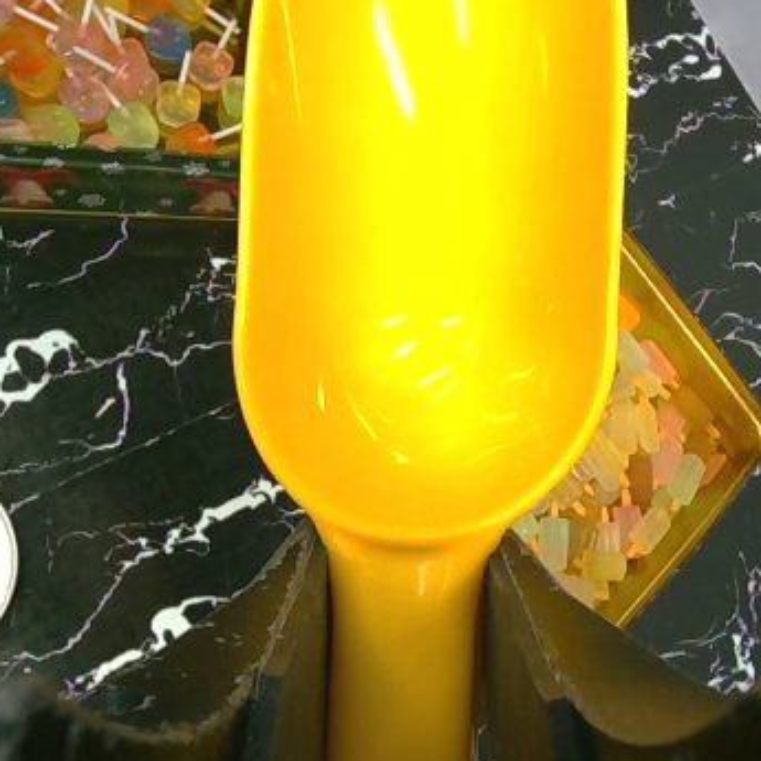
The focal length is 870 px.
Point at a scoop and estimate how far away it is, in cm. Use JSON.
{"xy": [440, 45], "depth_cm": 13.4}
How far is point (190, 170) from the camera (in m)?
0.372
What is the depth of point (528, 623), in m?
0.101
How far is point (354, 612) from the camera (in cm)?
12.3
